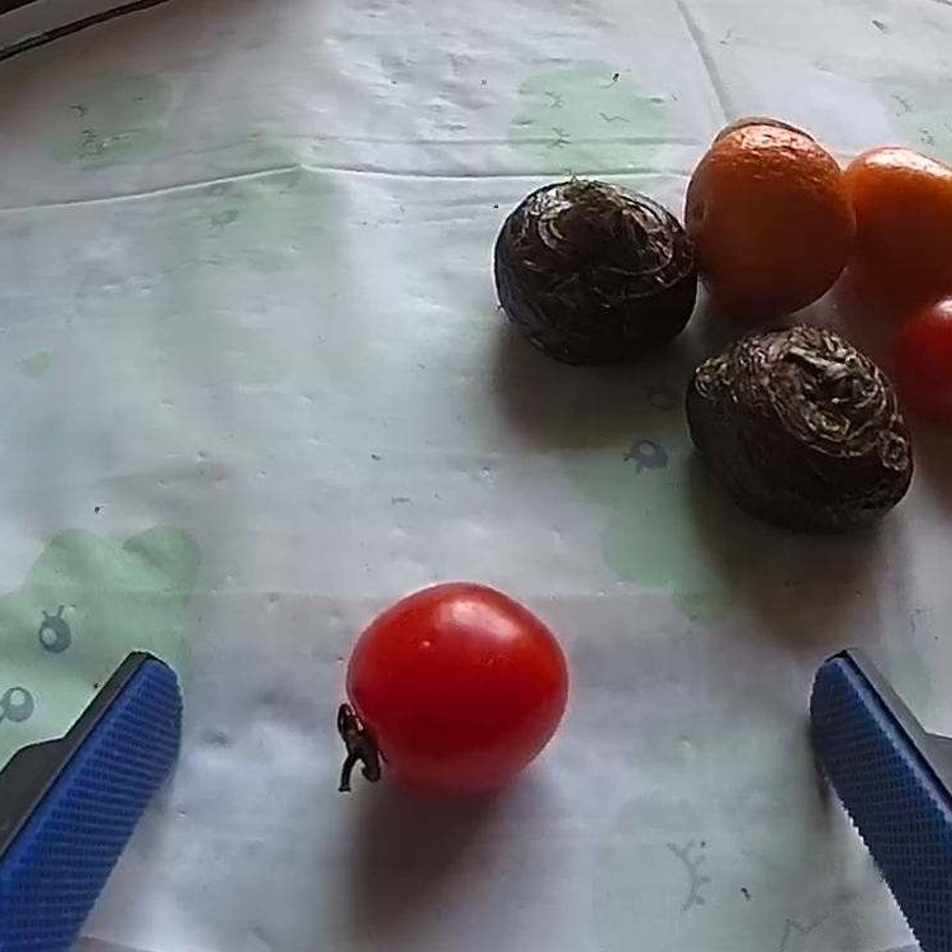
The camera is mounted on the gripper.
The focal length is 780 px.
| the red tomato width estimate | 2.9 centimetres |
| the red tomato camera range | 9.1 centimetres |
